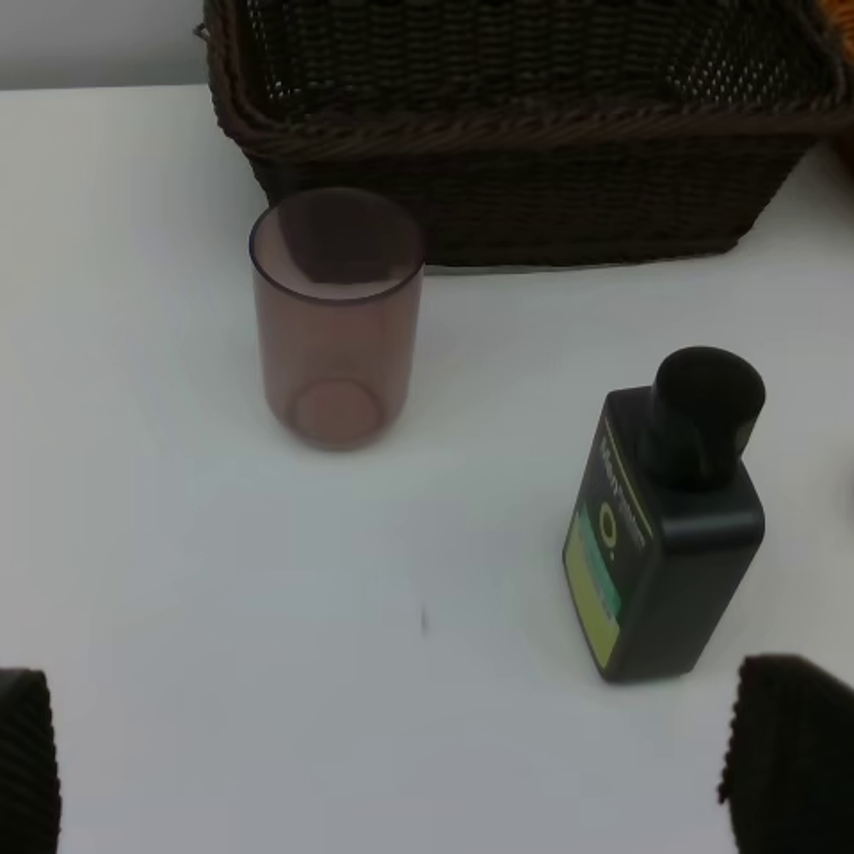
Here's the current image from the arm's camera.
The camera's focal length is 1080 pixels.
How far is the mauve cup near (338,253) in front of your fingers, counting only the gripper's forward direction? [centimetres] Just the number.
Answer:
32.9
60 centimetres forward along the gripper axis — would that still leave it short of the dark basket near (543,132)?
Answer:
No
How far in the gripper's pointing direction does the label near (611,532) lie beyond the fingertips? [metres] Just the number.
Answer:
0.227
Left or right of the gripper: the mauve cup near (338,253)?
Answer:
left
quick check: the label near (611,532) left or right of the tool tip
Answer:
right
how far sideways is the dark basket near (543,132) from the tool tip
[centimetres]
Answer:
right by 7.7
